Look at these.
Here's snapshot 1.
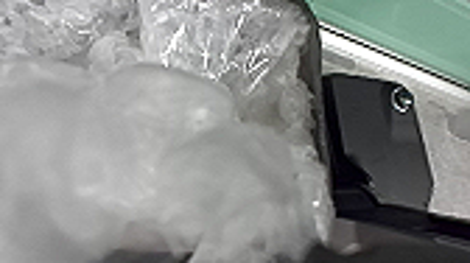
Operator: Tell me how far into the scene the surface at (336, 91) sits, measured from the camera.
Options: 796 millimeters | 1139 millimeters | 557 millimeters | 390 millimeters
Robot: 557 millimeters
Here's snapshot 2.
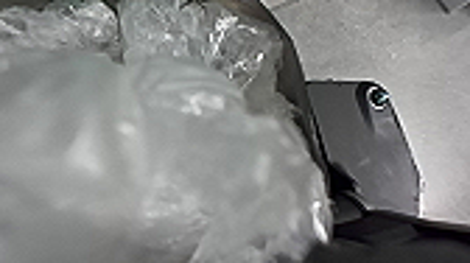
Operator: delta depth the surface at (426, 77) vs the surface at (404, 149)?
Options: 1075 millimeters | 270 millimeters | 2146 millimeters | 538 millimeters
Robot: 538 millimeters
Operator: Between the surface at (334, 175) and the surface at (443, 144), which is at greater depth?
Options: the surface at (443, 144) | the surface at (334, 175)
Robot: the surface at (443, 144)
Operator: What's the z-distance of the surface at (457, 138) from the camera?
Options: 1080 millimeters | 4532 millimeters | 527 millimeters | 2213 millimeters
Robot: 1080 millimeters
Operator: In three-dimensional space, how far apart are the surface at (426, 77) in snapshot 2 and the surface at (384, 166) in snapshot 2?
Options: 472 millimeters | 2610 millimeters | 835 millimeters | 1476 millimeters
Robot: 835 millimeters
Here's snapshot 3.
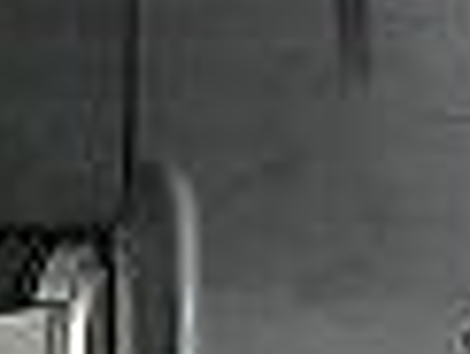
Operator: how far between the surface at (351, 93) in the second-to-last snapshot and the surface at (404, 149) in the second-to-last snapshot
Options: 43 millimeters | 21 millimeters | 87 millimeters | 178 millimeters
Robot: 178 millimeters
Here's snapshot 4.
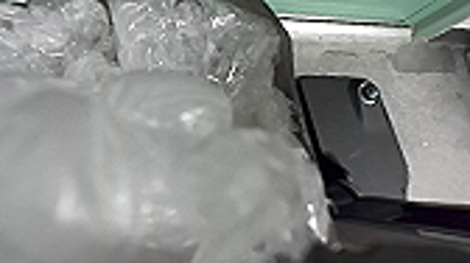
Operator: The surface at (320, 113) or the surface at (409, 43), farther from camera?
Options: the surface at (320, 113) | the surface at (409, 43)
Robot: the surface at (409, 43)
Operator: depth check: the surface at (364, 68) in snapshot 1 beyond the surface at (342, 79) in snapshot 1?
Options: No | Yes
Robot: Yes
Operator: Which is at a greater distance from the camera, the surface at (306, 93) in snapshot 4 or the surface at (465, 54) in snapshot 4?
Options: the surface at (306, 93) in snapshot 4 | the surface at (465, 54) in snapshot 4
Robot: the surface at (465, 54) in snapshot 4
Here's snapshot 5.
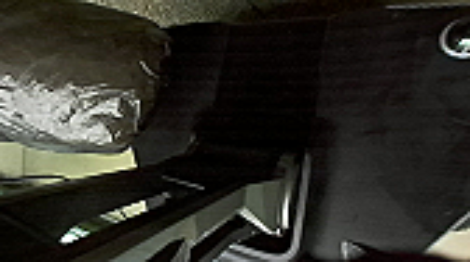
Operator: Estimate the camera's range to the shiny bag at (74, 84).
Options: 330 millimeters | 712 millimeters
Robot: 330 millimeters
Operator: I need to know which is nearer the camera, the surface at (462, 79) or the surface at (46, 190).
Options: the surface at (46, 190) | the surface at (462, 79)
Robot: the surface at (46, 190)
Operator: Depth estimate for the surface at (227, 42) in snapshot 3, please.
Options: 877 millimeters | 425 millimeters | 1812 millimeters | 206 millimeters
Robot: 425 millimeters
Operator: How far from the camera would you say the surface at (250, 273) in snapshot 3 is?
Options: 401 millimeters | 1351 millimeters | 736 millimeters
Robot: 401 millimeters
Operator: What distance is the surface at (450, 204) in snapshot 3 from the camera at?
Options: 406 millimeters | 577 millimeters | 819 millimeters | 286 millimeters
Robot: 406 millimeters
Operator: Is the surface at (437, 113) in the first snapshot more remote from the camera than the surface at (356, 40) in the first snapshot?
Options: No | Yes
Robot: Yes
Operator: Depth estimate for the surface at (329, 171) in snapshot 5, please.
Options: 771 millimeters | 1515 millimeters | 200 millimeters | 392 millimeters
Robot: 392 millimeters
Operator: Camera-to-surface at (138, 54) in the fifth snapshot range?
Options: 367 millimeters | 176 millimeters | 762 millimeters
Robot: 367 millimeters
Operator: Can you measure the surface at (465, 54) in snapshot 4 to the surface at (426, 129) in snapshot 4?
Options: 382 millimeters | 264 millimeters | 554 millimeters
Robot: 554 millimeters
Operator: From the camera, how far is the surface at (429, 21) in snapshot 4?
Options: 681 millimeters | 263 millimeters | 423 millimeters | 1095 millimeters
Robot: 1095 millimeters
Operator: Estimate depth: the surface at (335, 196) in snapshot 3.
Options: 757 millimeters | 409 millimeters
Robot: 409 millimeters
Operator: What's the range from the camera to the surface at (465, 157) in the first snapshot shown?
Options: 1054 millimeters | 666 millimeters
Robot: 1054 millimeters
